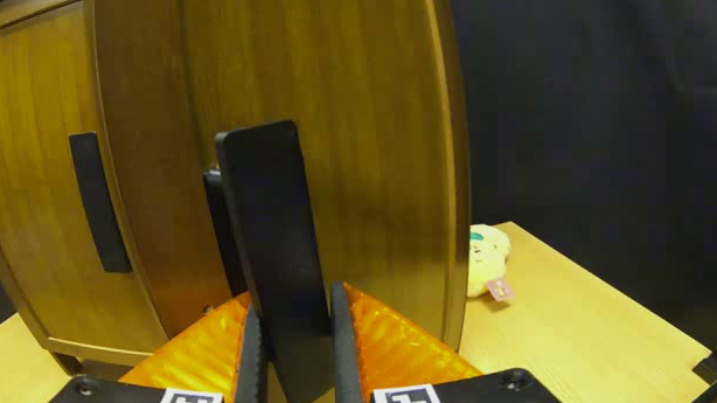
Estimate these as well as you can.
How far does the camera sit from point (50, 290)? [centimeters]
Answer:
Roughly 33.6 cm.
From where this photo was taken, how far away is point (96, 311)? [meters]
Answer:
Roughly 0.352 m.
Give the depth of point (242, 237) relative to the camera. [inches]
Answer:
Roughly 5.0 in.
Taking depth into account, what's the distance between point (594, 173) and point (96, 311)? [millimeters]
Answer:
Roughly 1132 mm.
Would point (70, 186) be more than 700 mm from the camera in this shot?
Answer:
No.
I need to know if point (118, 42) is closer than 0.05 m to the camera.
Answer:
No.
